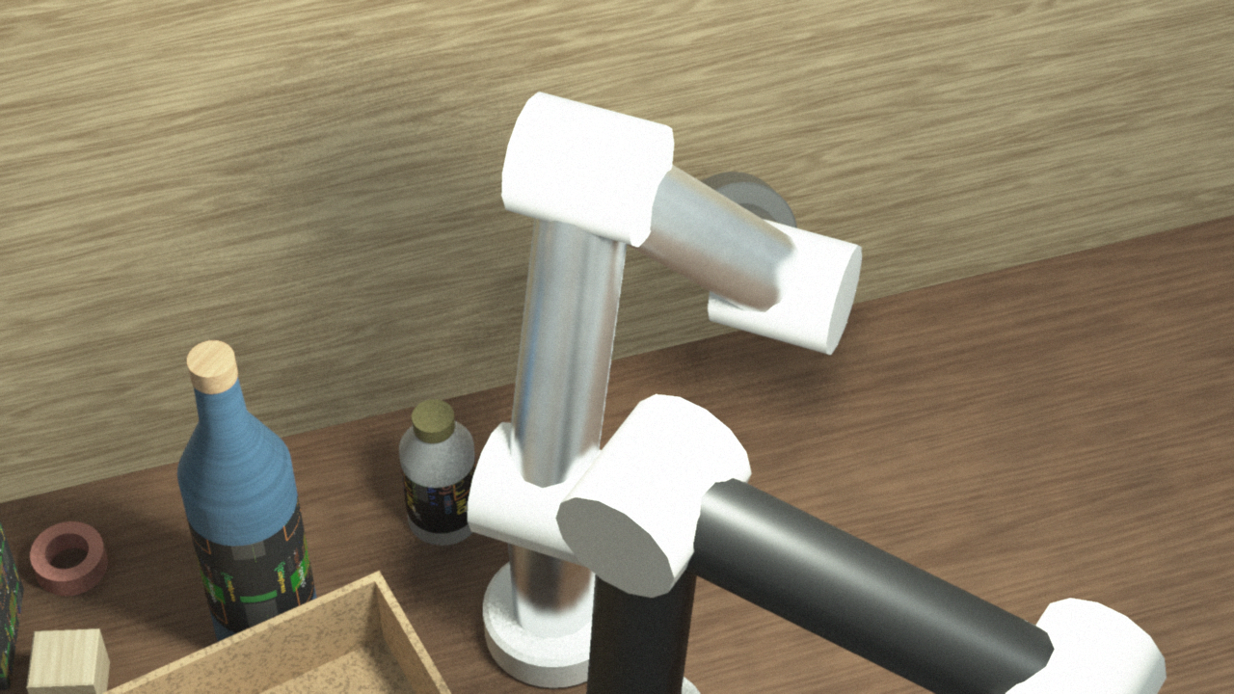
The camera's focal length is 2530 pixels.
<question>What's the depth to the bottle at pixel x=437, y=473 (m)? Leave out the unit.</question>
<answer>1.81</answer>
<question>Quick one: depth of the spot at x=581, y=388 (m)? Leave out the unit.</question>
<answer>1.62</answer>
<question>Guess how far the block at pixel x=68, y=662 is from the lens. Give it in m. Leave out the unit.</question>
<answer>1.76</answer>
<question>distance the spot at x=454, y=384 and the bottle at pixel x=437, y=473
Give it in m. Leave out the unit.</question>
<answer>0.52</answer>
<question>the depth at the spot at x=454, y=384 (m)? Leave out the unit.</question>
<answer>2.32</answer>
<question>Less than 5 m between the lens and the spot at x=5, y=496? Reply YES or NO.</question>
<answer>YES</answer>
